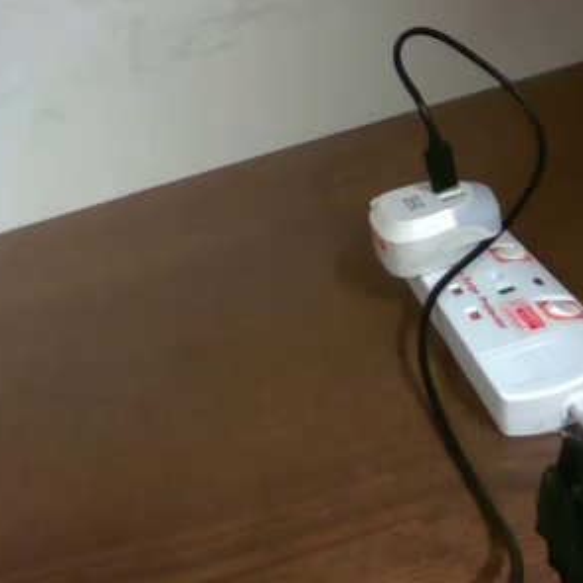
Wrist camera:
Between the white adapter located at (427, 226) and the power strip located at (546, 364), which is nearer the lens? The power strip
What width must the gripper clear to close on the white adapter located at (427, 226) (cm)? 5.1 centimeters
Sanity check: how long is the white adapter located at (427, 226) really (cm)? 7.1 centimeters
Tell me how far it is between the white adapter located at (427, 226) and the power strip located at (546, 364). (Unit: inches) 3.8 inches
